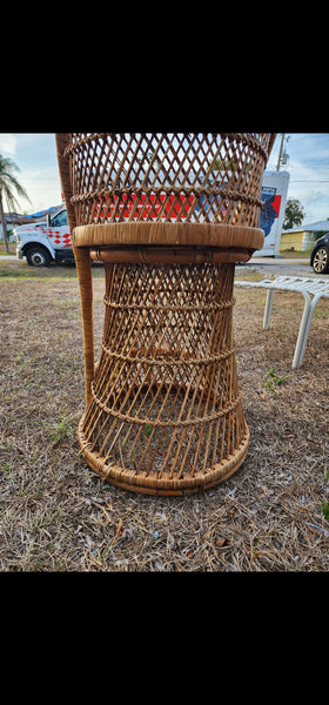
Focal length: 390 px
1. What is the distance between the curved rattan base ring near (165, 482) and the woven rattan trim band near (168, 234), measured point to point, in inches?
26.5 inches.
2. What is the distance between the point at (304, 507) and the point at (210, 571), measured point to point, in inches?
14.1 inches.
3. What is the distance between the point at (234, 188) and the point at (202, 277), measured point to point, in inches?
10.1 inches.
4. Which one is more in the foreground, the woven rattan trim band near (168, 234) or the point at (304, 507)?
The woven rattan trim band near (168, 234).
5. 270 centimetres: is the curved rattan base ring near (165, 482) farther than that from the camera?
No.
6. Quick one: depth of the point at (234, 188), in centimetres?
99.3 centimetres.
